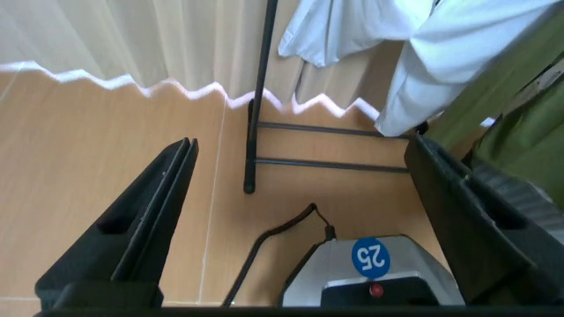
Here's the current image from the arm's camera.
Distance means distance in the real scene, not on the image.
A straight line from the point at [109, 20] to the point at [263, 120] would be sixty-five centimetres long.
Measured point to point, the point at [191, 217] and the point at [244, 101] are fifty-five centimetres apart.
From the camera's viewpoint, the farther of the point at [263, 120] and the point at [257, 215] is the point at [263, 120].
In terms of distance to the camera, between the point at [109, 20] and the point at [378, 133] the larger belongs to the point at [378, 133].
When the point at [294, 255] and the point at [244, 101] are compared by distance to the camera, the closer is the point at [294, 255].
Measured from the camera, the point at [191, 217] is one hundred four centimetres away.
Going straight from the point at [378, 133] to the point at [294, 255] covers sixty-six centimetres.
